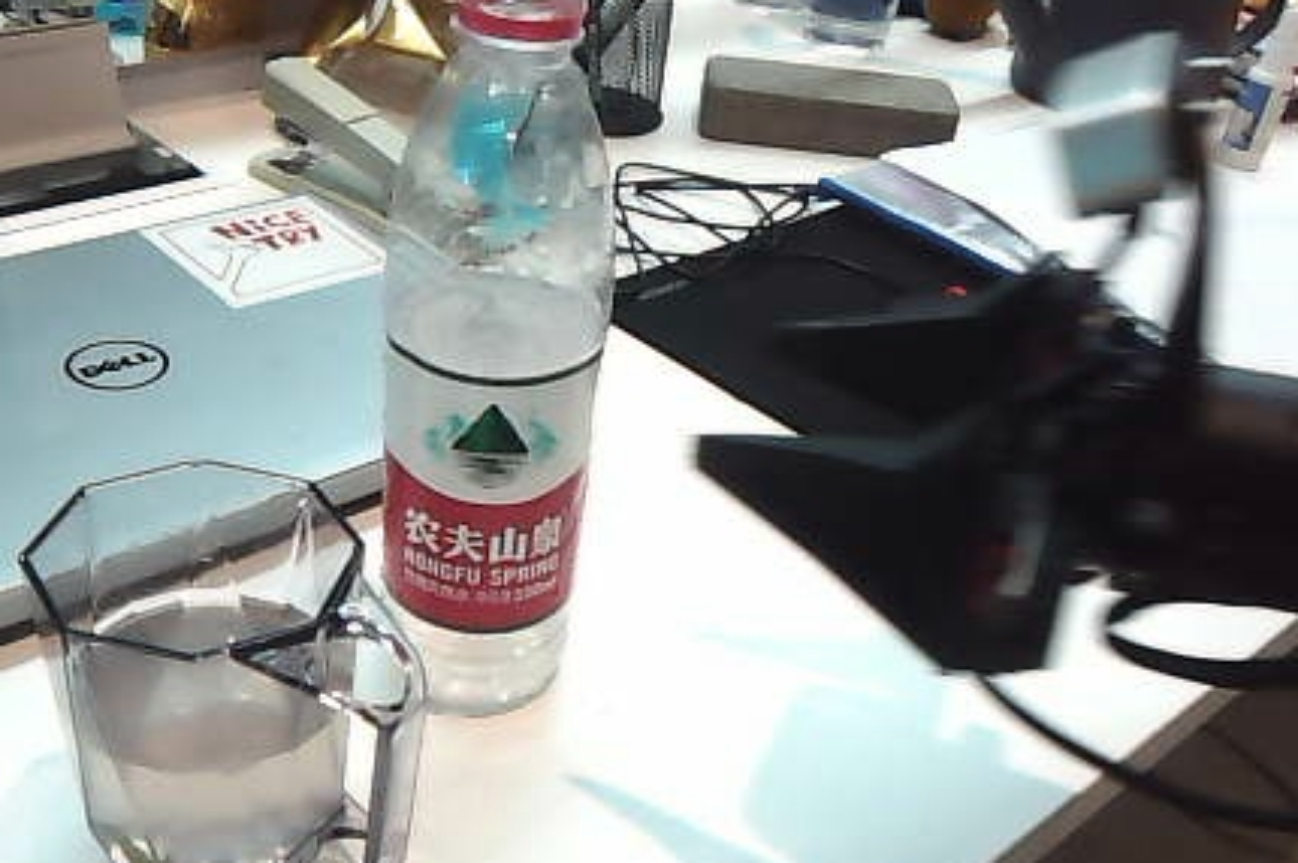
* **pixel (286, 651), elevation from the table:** 10 centimeters.
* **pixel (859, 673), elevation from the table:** 0 centimeters.
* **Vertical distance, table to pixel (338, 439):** 2 centimeters.
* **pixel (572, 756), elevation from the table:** 0 centimeters.
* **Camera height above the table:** 31 centimeters.
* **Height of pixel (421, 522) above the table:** 7 centimeters.
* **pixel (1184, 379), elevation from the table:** 17 centimeters.
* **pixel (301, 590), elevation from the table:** 8 centimeters.
